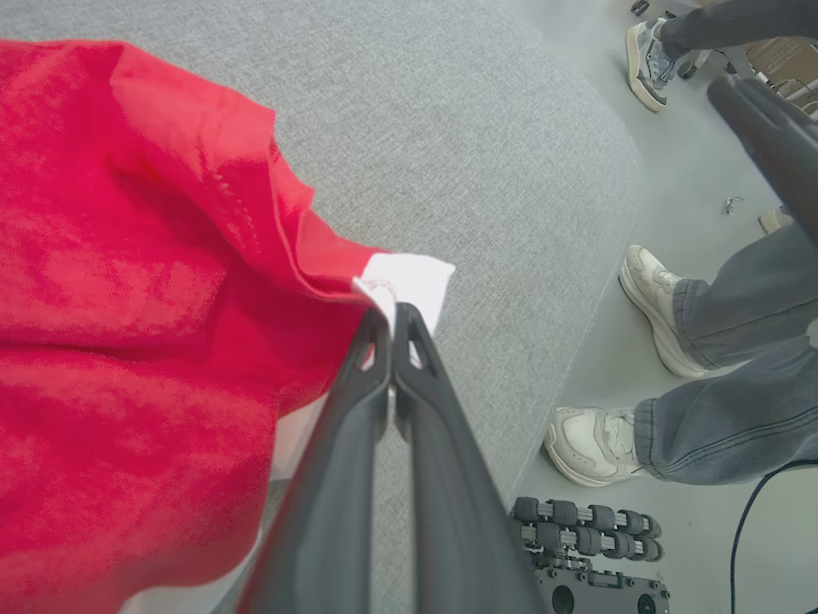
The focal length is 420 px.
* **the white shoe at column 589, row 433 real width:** 4.9 inches
